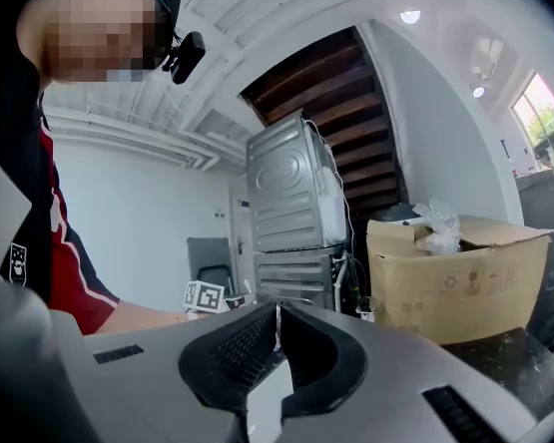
what is distance of the spot at pixel 419,288 to the camera
I need it in centimeters.

25.6 cm

What distance is the spot at pixel 316,118 from the camera at? I need it in centimeters.

143.8 cm

What is the true 3D distance from the spot at pixel 295,256 to the spot at pixel 238,282? I need it in centimeters.

197.9 cm

